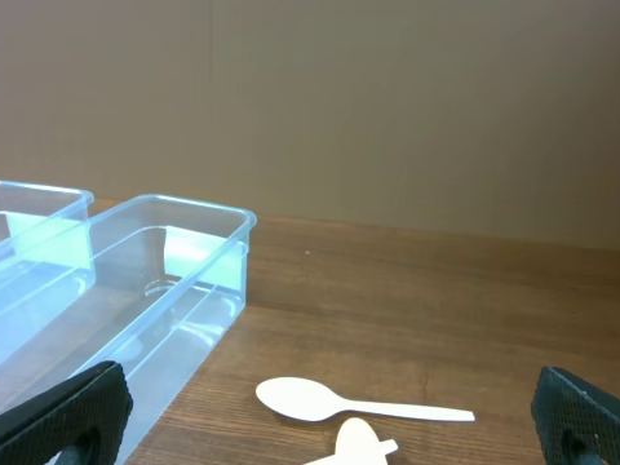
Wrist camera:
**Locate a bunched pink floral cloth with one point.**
No bunched pink floral cloth in view.

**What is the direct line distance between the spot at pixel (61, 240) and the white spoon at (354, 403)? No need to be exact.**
275 mm.

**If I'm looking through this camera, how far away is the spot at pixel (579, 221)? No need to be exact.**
591 mm.

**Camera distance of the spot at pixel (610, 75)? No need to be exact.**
500 mm.

